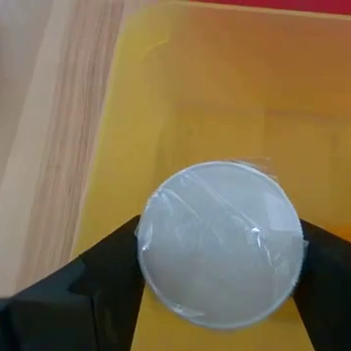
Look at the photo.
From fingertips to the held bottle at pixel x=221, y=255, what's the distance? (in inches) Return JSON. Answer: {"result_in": 1.0}
